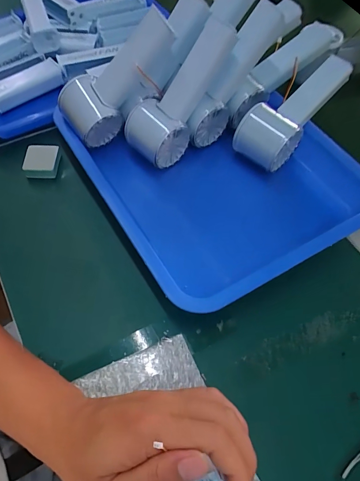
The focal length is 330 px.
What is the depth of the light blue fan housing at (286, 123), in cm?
38.1
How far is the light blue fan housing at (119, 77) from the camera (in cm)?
36.6
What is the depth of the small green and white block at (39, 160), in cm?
39.4
